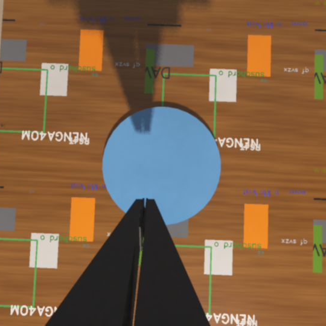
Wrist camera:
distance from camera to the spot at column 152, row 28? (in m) 0.225 metres
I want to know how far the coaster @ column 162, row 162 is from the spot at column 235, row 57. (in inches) 4.5 inches
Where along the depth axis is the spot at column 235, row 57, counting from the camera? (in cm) 22.4 centimetres
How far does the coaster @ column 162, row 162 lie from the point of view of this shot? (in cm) 21.5 centimetres
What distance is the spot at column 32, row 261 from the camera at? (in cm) 21.6 centimetres
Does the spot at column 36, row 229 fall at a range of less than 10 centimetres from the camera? no
